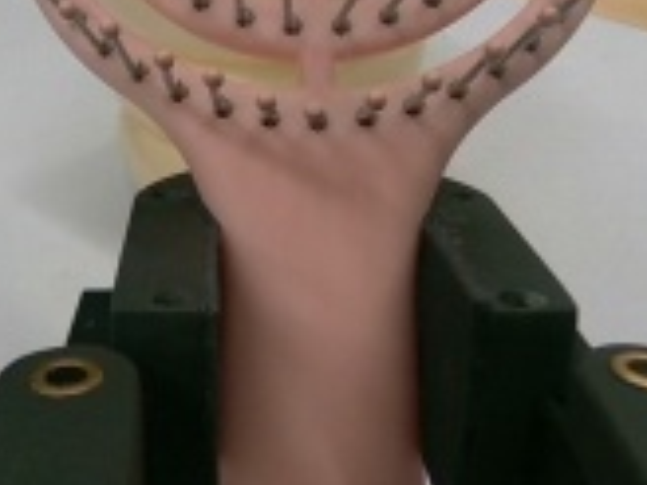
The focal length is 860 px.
Tell me the distance from the viewpoint to the hairbrush near (317, 384).
About 8.4 centimeters.
Tell me the distance from the viewpoint to point (467, 72).
About 8.5 centimeters.
Tell me the distance from the viewpoint to point (136, 254).
About 8.1 centimeters.
Tell me the distance from the viewpoint to point (404, 356).
About 9.0 centimeters.
Tell me the distance from the viewpoint to point (9, 352).
About 24.4 centimeters.
